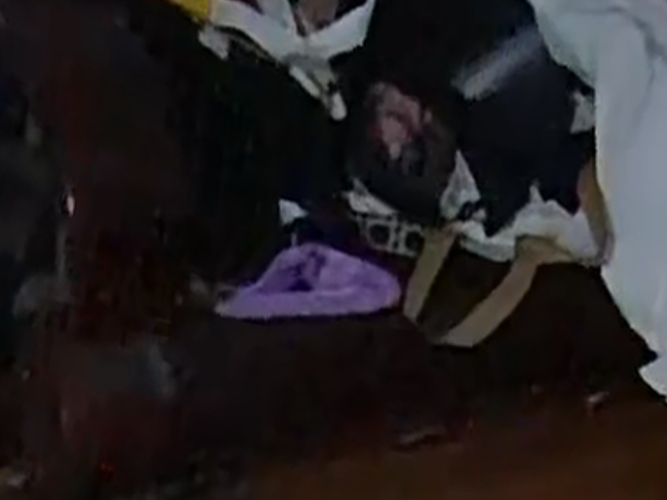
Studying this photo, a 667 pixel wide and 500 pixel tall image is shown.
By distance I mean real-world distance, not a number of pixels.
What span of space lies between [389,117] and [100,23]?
0.942 feet

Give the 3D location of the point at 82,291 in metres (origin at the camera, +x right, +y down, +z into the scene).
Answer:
(-0.250, 0.042, 1.370)

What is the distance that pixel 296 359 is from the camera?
3.954 feet

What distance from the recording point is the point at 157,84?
3.871 feet

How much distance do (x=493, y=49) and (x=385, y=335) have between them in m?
0.292

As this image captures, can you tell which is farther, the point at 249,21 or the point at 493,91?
the point at 493,91

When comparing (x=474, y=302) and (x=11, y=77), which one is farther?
(x=11, y=77)

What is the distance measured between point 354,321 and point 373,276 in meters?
0.044

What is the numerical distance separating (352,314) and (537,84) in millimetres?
298

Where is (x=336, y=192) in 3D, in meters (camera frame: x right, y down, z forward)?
(0.003, -0.051, 1.223)

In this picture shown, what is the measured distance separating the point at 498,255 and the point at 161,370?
0.317 m

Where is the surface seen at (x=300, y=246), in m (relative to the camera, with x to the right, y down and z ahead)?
(-0.028, -0.003, 1.178)

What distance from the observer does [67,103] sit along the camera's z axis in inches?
51.87

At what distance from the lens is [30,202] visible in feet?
4.771

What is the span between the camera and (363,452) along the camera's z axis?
128.7 cm

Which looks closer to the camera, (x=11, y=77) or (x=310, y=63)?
(x=310, y=63)

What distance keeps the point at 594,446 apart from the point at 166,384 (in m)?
0.401

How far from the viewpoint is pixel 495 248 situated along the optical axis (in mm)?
1225

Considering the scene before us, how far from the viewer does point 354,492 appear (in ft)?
4.350

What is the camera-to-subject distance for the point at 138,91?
3.924 ft

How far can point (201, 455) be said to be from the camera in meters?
1.305
